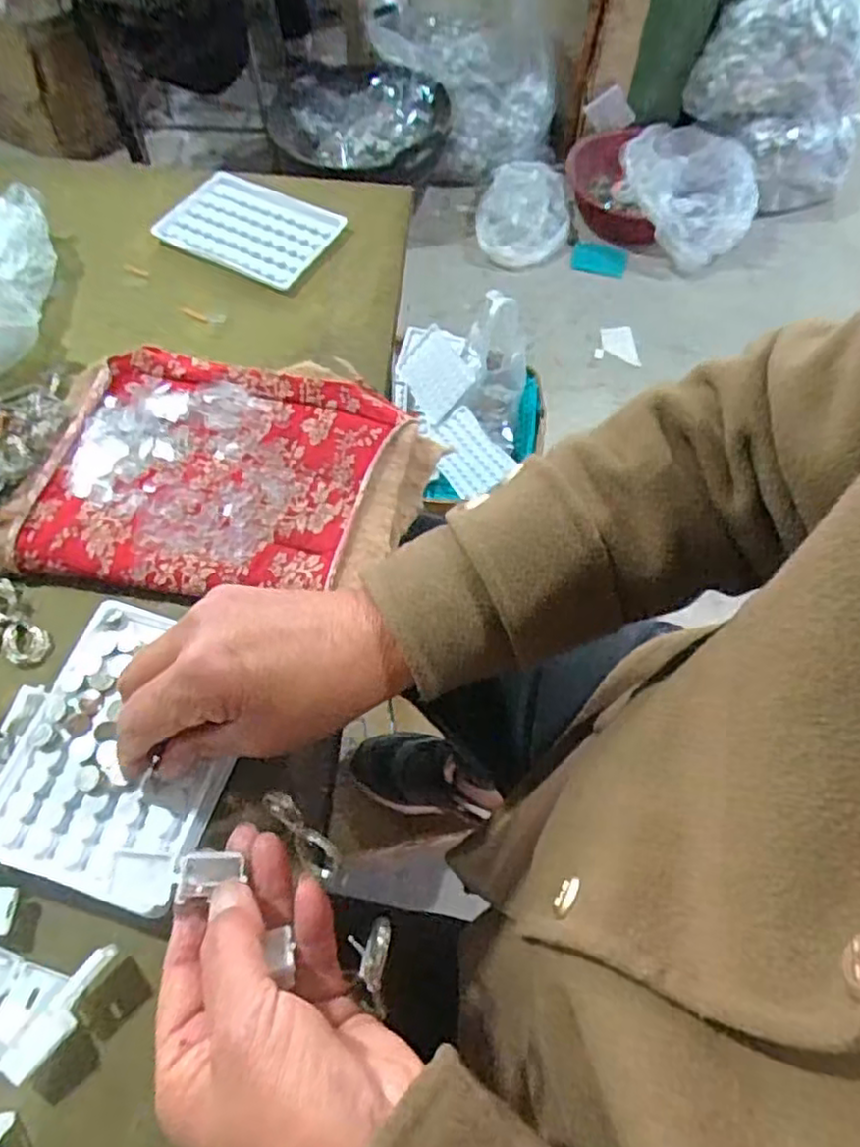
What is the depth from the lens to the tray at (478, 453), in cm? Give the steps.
Edge pixels: (431, 427), (488, 493)
Actual size across the view ~ 12.5 cm
Apparent size = sqrt((488 - 431)**2 + (493 - 427)**2) = 87 px
Focal length ~ 680 px
Depth = focal length * actual size / apparent size = 680 * 12.5 / 87 = 97.7 cm
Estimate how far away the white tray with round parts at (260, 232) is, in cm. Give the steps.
Edge pixels: (151, 232), (346, 220)
Actual size across the view ~ 15.8 cm
Apparent size = sqrt((346 - 151)**2 + (232 - 220)**2) = 195 px
Depth = focal length * actual size / apparent size = 680 * 15.8 / 195 = 55.1 cm
